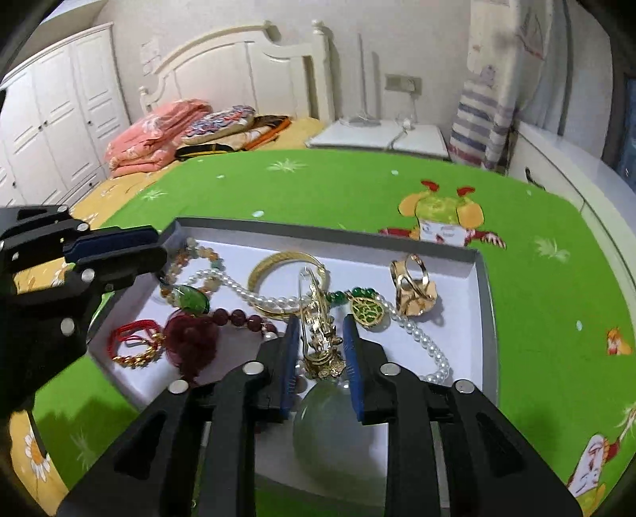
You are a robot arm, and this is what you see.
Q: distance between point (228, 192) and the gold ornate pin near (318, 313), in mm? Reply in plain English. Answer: roughly 247 mm
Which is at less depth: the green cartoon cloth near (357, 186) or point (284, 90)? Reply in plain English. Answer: I'd say the green cartoon cloth near (357, 186).
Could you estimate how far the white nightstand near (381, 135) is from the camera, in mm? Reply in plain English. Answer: I'd say 859 mm.
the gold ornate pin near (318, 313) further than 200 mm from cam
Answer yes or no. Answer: No
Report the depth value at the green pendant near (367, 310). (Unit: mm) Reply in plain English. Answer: 159 mm or so.
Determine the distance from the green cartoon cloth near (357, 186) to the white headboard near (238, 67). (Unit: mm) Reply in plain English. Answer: They're about 1333 mm apart.
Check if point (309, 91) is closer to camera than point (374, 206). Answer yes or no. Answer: No
